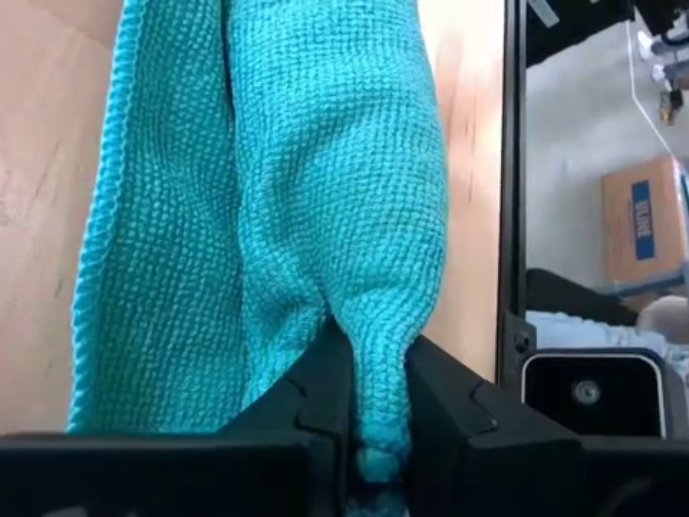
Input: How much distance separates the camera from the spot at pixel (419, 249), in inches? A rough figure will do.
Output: about 4 inches
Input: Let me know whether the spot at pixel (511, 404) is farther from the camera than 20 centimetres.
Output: no
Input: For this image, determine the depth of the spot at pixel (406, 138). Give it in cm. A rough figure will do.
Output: about 10 centimetres
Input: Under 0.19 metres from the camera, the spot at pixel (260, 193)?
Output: yes
